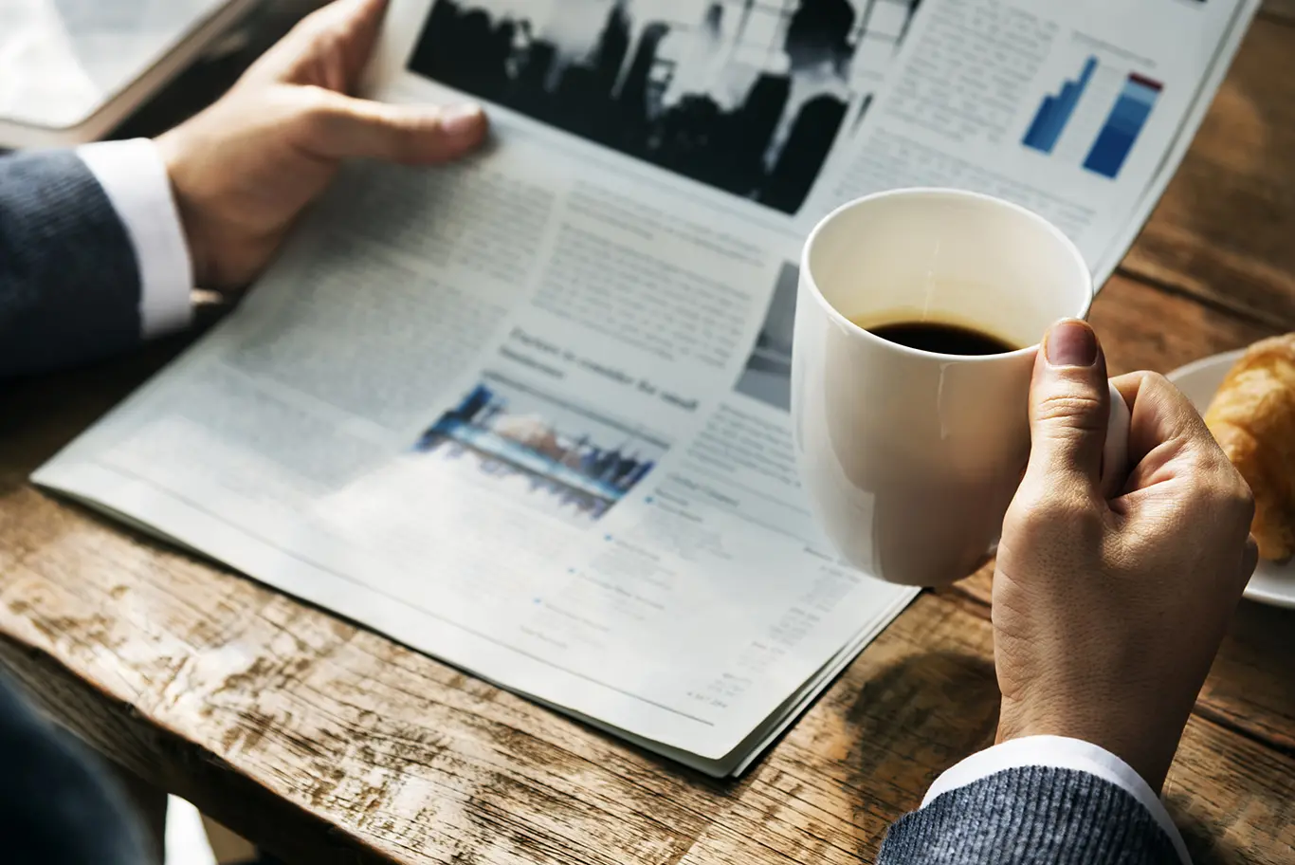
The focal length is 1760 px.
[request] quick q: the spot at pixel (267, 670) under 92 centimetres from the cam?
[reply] yes
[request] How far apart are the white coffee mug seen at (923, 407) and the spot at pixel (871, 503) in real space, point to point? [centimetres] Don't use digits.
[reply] four centimetres
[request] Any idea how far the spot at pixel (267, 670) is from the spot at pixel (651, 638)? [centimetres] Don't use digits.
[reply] twelve centimetres
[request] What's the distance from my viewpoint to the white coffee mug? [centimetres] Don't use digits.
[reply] forty-six centimetres
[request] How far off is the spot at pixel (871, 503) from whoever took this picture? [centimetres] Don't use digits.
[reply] forty-nine centimetres
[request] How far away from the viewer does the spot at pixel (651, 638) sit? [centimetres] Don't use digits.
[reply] fifty-three centimetres
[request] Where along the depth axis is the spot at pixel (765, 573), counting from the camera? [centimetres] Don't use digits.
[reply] fifty-five centimetres
